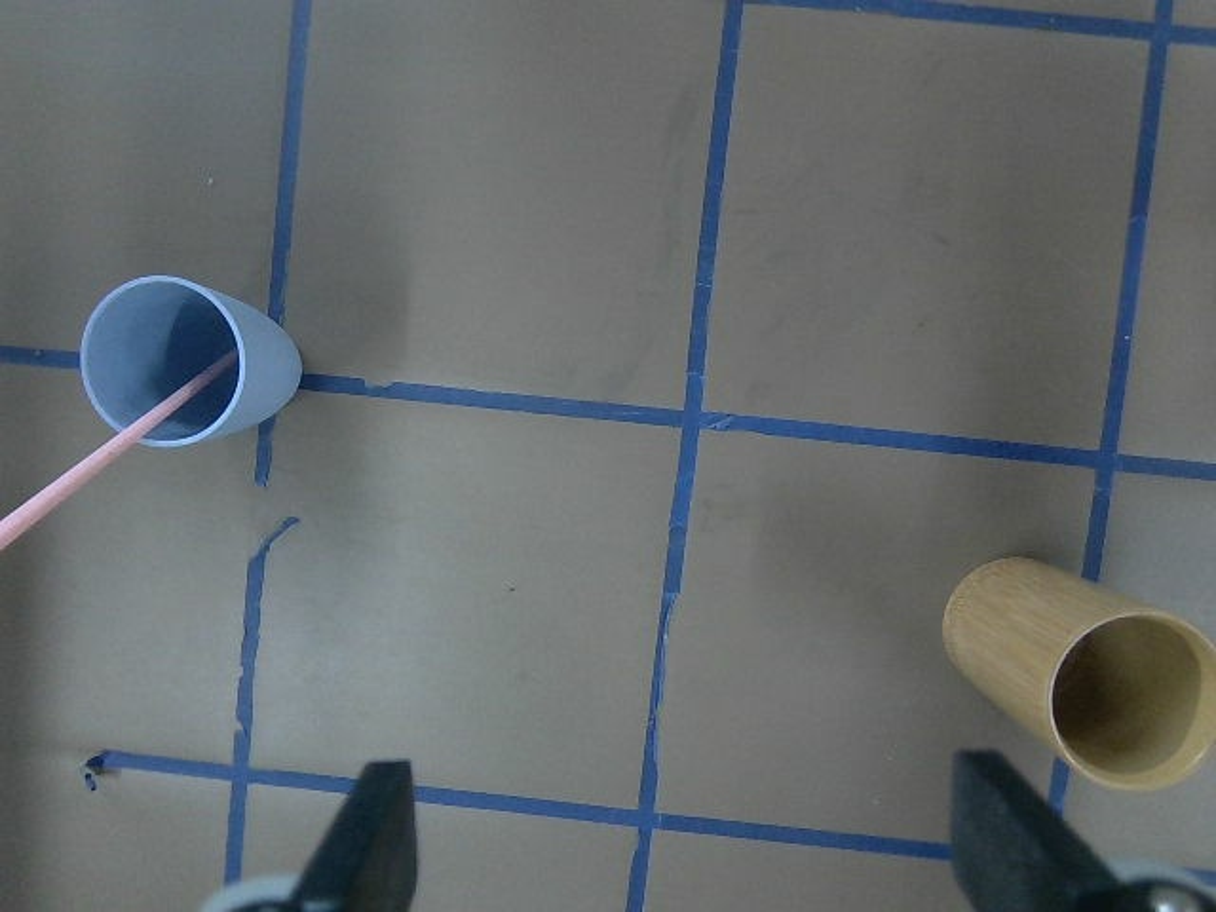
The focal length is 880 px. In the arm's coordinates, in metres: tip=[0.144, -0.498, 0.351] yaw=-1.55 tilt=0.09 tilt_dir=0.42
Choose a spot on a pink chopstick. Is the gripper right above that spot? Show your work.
Pink chopstick: at (86, 470)
Spot straight below the gripper: (657, 549)
Error right in the picture: about -0.248 m
Error up in the picture: about 0.056 m
Picture right, in the arm's axes = (cos(yaw), sin(yaw)) = (cos(-1.55), sin(-1.55)) = (0.021, -1.000)
Picture up, in the arm's axes = (-sin(yaw), cos(yaw)) = (1.000, 0.021)
Move = error right * picture right + error up * picture up = -0.248 * (0.021, -1.000) + 0.056 * (1.000, 0.021) = (0.051, 0.249) m
Goal = tip + move = (0.144, -0.498) + (0.051, 0.249) = (0.195, -0.249) m
Distance to move = sqrt(0.051^2 + 0.249^2) = 0.254 m
Lined up (within 0.02 m)? 0.254 >= 0.02, so no
